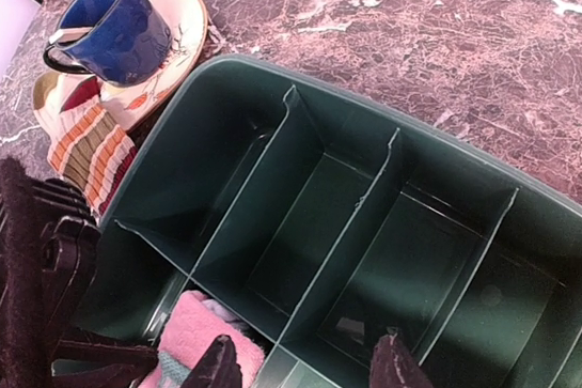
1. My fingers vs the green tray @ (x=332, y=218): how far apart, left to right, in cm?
right by 1.7 centimetres
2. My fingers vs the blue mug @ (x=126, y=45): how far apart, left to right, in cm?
left by 15.8 centimetres
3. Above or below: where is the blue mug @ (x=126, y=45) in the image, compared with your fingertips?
above
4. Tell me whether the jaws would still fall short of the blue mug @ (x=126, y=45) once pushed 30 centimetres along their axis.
no
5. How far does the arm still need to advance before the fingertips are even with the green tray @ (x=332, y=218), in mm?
151 millimetres
